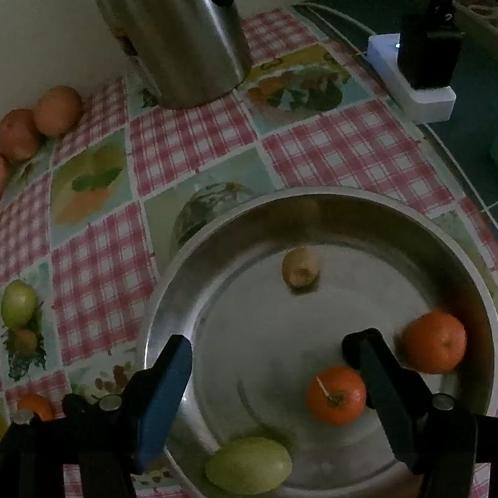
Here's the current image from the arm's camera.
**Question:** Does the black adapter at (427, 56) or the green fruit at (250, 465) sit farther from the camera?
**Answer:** The black adapter is the farther one.

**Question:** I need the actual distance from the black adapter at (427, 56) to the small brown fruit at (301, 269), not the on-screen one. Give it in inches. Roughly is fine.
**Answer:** Looks like 8 inches.

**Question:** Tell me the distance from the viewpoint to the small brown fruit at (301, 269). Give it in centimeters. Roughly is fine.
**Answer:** Looks like 20 centimeters.

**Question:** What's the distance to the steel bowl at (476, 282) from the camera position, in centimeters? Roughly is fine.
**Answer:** Its depth is about 17 centimeters.

